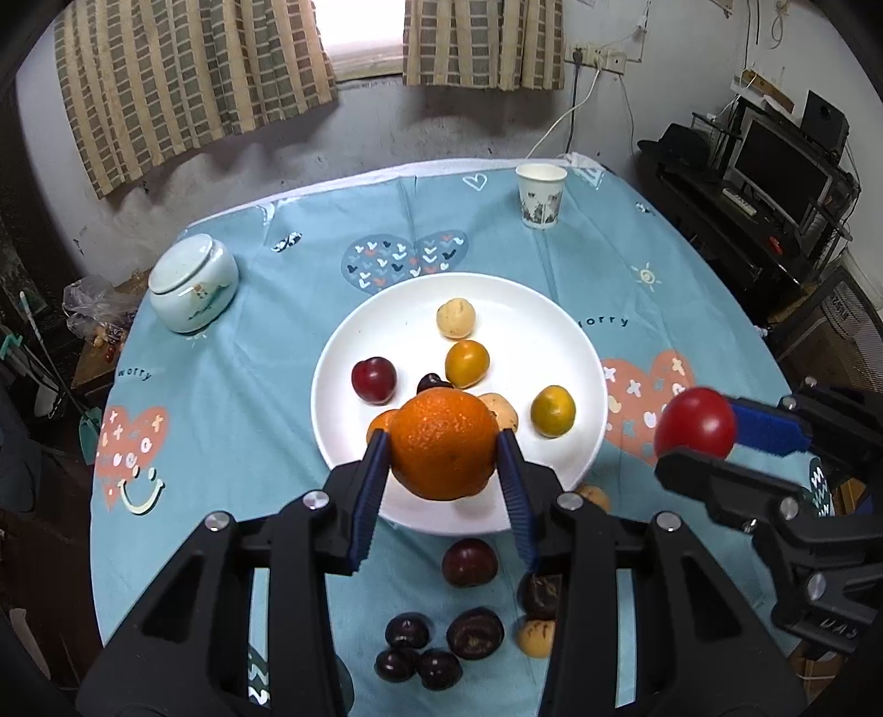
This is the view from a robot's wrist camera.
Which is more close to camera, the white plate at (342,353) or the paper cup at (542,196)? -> white plate
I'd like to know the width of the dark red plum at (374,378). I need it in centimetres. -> 3.9
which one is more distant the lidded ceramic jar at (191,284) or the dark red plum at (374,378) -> lidded ceramic jar
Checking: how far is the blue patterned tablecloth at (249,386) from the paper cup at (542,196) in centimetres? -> 42.6
